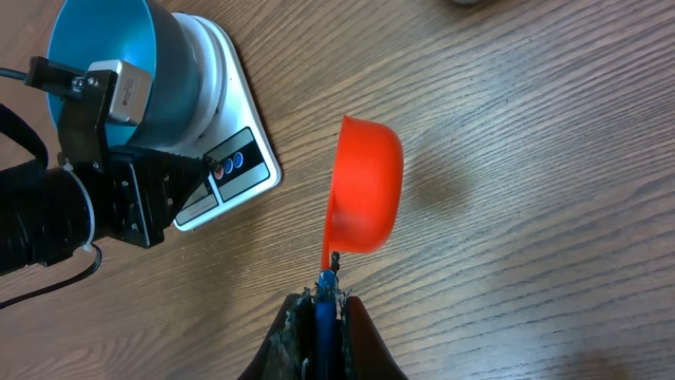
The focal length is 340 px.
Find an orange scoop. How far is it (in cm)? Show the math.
Position in the image: (364, 195)
Edges: (356, 252), (375, 124)
Apparent size = √((375 − 356)² + (252 − 124)²) = 129 px
Actual size ≈ 5.6 cm
Depth = focal length × actual size / apparent size = 340 × 5.6 / 129 = 14.8 cm
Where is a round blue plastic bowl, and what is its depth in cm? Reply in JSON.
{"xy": [107, 30], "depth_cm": 36.0}
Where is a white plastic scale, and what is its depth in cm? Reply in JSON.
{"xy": [226, 132], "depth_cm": 34.6}
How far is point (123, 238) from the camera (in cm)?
25.3
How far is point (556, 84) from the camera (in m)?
0.241
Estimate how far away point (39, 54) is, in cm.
54.8
